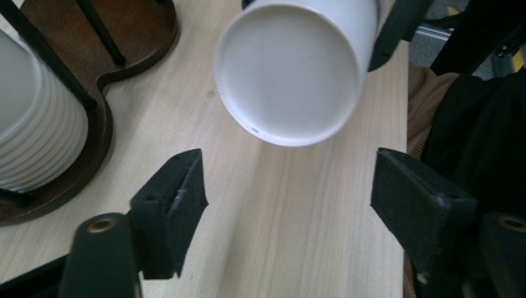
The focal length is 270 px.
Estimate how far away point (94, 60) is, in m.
0.184
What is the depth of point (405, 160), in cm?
8.6
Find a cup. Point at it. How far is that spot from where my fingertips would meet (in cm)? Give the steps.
Where the fingertips would meet: pixel (286, 166), depth ~ 11.4 cm
Cup: pixel (297, 44), depth ~ 8.8 cm
Ahead = object depth - fingertip depth = 8.8 - 11.4 = -2.6 cm
Right of the fingertips ~ 0.2 cm
Down from the fingertips ~ -4.2 cm
Distance = sqrt(ahead**2 + right**2 + down**2) = sqrt((-2.6)**2 + 0.2**2 + (-4.2)**2) = 4.9 cm
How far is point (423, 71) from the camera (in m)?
0.308
